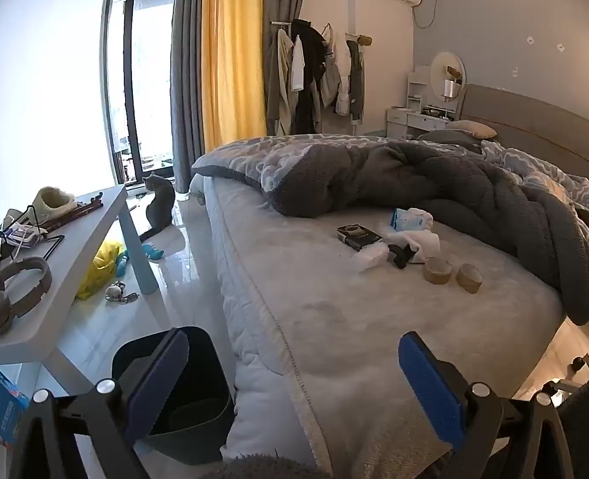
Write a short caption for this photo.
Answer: Bedroom with an unmade bed and clutter
Is the spot at (268, 85) less than 80 centimetres away from where the picture was taken?
Answer: Nope
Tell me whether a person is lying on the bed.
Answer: No, nobody is.
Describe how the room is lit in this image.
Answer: Bright daylight comes in from the window on the left, washing out the area around it.
hey which is further back, the desk at pixel (78, 248) or the spot at (126, 322)
Answer: The spot at (126, 322) is the farther one.
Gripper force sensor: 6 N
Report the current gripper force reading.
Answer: 6 N
What distance separates the spot at (508, 282) from the camera?
Answer: I'd estimate 36 centimetres.
